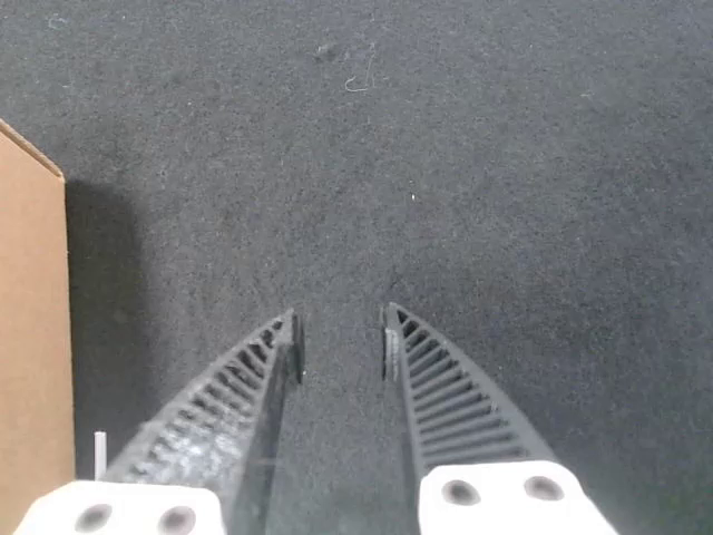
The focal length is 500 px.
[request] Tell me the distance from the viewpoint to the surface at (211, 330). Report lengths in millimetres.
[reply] I'd estimate 205 mm.
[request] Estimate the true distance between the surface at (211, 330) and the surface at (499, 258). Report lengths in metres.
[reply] Estimated: 0.121 m.
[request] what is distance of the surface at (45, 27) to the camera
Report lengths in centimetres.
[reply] 25.8 cm from the camera.
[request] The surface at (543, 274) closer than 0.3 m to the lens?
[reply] yes
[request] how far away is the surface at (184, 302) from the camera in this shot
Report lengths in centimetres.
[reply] Estimated at 20.9 cm.
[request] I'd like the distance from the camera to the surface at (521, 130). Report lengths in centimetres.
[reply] Approximately 22.1 cm.
